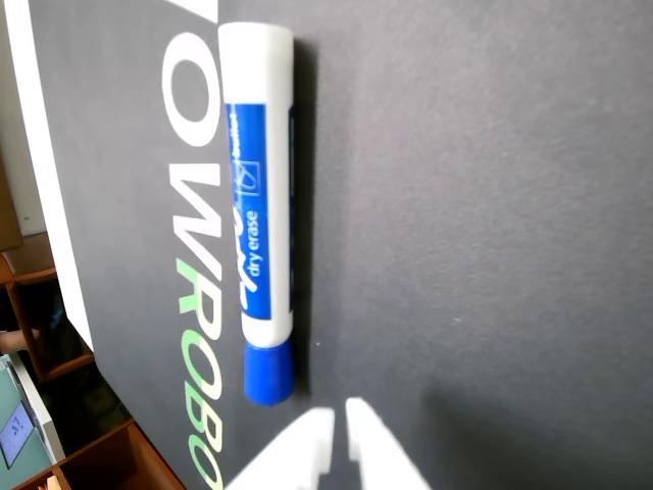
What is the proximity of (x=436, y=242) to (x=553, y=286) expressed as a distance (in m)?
0.025

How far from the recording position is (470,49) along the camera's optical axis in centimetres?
6.9

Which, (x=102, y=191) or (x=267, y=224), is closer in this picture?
(x=267, y=224)

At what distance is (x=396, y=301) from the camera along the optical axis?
9.6 centimetres

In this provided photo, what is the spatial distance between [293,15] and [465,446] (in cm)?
12.2

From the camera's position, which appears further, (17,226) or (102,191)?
(17,226)

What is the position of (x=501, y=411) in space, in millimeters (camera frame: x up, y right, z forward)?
(-38, 42, 84)

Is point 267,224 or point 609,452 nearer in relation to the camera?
point 609,452

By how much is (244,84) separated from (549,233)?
3.01 inches

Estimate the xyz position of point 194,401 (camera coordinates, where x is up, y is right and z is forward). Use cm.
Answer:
(-9.0, -7.7, 21.1)

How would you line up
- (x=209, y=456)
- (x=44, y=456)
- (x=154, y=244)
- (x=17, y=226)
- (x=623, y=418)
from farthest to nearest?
(x=44, y=456) → (x=17, y=226) → (x=209, y=456) → (x=154, y=244) → (x=623, y=418)

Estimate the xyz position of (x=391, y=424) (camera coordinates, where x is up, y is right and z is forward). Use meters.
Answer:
(-0.053, 0.020, 0.109)

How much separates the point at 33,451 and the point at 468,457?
2.126 metres

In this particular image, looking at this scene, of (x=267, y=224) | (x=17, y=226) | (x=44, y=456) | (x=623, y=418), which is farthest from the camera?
(x=44, y=456)

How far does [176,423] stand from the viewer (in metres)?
0.242

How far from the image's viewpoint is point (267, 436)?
16.2 cm

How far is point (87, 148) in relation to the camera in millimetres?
218

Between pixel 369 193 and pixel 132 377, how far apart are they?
279 mm

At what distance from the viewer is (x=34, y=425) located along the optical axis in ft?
4.828

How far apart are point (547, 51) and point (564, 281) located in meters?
0.042

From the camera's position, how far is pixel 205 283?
16.4 centimetres

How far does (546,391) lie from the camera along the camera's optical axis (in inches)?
2.99

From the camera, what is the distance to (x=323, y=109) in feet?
0.311
